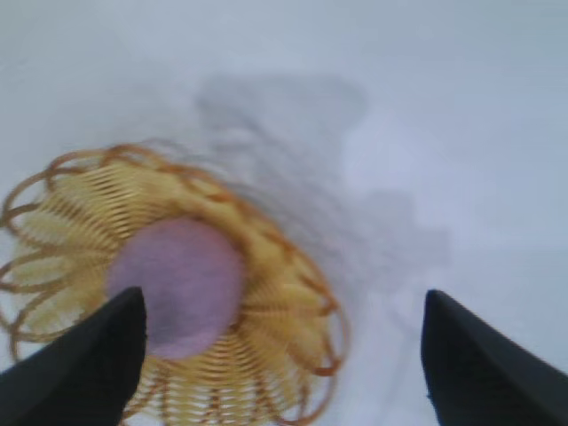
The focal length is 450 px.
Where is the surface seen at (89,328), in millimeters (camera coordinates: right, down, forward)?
(-41, 26, 96)

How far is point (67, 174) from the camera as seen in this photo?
224mm

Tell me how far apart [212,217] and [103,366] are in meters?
0.128

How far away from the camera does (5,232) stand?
0.230 meters

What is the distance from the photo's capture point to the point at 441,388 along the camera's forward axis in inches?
4.32

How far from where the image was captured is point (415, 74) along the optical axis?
229 mm

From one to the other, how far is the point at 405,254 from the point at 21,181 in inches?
7.90

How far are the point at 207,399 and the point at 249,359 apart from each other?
0.030 meters

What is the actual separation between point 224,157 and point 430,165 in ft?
0.351

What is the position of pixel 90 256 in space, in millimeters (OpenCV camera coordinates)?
(-97, 26, 227)

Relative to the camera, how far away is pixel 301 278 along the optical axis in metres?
0.217

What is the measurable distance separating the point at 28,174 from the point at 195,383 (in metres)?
0.136

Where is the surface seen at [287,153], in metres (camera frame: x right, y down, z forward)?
(0.000, -0.026, 0.234)

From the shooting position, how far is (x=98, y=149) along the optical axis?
228 mm

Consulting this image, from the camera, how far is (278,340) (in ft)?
0.767

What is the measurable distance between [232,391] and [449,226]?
5.62 inches

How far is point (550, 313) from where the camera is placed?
0.819ft

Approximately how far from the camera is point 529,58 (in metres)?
0.228
